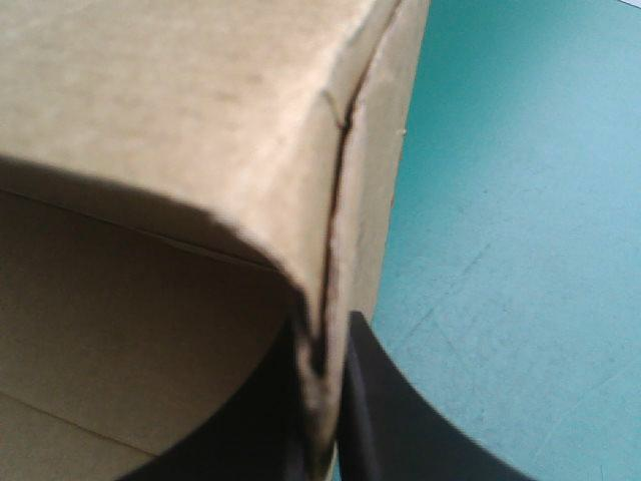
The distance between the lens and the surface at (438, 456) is 6.5 cm.
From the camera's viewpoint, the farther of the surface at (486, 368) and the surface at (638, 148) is the surface at (638, 148).
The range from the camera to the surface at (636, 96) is 34.6 cm.
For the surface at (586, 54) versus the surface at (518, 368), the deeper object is the surface at (586, 54).
